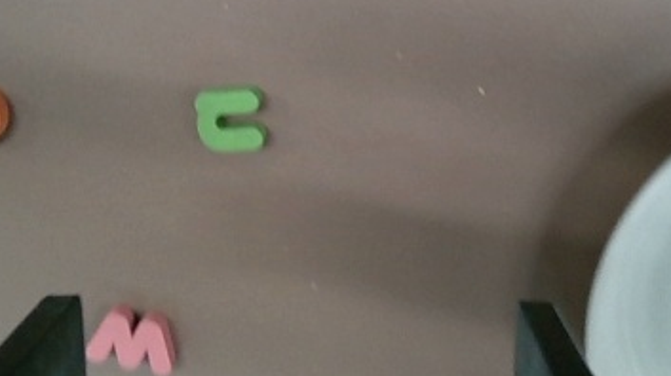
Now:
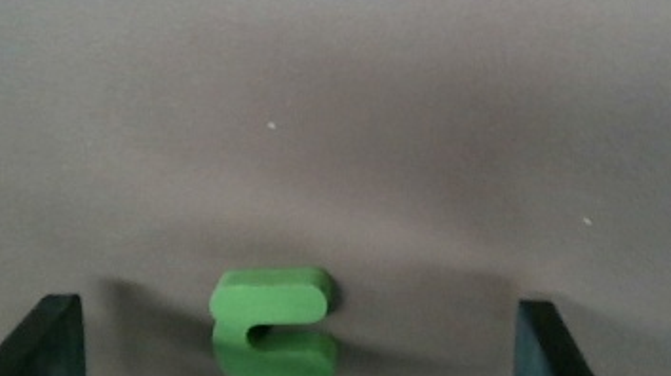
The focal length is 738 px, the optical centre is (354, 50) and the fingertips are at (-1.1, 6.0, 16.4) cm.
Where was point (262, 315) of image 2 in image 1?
[223, 109]
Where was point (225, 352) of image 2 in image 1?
[203, 130]
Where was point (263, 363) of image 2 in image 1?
[224, 135]
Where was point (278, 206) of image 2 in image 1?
[230, 52]
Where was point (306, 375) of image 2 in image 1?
[248, 141]
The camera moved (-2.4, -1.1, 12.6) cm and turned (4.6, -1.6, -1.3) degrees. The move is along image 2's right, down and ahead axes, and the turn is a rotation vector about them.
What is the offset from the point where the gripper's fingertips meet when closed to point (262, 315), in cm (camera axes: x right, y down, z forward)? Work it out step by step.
In image 1: (223, 109)
Lens distortion: small
Without the rotation = (223, 109) rotated by (-4.6, 1.6, 1.3) degrees = (241, 166)
Disparity in y = 166 - 315 = -149 px
Pixels from centre = 166 - 50 = 116 px
Depth = (focal length × move down - pixels from centre × move ahead) / disparity = (738 × (-1.1) - 116 × 12.6) / (-149) = (-811.8 - 1461.6) / (-149) = -2273.4 / (-149) = 15.3 cm
Right of the camera = (x - centre x) × depth / focal length = (262 - 354) × 15.3 / 738 = -1.9 cm
Down from the camera = (y - centre y) × depth / focal length = (315 - 50) × 15.3 / 738 = 5.5 cm
Offset = (right, down, depth) - fingertips = (-1.9, 5.5, 15.3) - (-1.1, 6.0, 16.4) = (-0.8, -0.5, -1.1) cm
Between the fingers? yes
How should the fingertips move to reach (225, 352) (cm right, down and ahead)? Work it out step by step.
In image 1: (203, 130)
Lens distortion: small
Without the rotation = (203, 130) rotated by (-4.6, 1.6, 1.3) degrees = (220, 187)
Disparity in y = 187 - 352 = -165 px
Pixels from centre = 187 - 50 = 137 px
Depth = (focal length × move down - pixels from centre × move ahead) / disparity = (738 × (-1.1) - 137 × 12.6) / (-165) = (-811.8 - 1726.2) / (-165) = -2538 / (-165) = 15.4 cm
Right of the camera = (x - centre x) × depth / focal length = (225 - 354) × 15.4 / 738 = -2.7 cm
Down from the camera = (y - centre y) × depth / focal length = (352 - 50) × 15.4 / 738 = 6.3 cm
Offset = (right, down, depth) - fingertips = (-2.7, 6.3, 15.4) - (-1.1, 6.0, 16.4) = (-1.6, 0.3, -1.0) cm
Between the fingers? yes
